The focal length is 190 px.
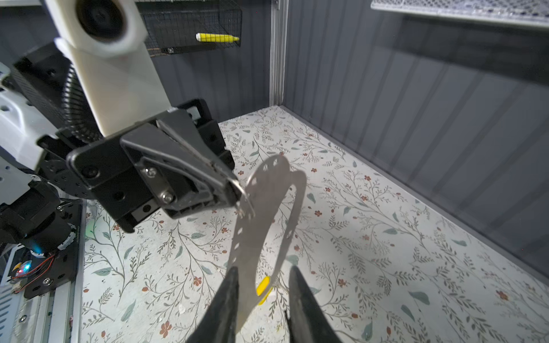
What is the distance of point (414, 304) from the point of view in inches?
12.89

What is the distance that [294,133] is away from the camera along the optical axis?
70.1 cm

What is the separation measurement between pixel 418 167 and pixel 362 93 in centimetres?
24.1

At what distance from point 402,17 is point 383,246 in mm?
468

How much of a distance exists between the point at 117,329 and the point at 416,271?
0.527 m

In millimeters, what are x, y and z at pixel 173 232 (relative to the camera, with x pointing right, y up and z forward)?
(-201, -136, 427)

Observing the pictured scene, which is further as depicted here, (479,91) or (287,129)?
(287,129)

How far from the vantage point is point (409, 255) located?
38.5cm

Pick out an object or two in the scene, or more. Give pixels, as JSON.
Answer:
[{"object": "keyring", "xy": [250, 237]}]

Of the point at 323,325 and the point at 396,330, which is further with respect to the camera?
the point at 396,330

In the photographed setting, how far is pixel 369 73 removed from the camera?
527 millimetres

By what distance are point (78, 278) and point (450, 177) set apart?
808 millimetres

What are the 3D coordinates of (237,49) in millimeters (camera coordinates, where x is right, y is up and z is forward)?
(-100, 405, 708)

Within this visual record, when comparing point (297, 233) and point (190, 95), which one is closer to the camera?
point (297, 233)

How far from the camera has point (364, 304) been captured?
328 mm

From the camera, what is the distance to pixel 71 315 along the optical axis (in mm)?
319

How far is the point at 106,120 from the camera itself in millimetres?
122

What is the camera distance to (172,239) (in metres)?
0.414
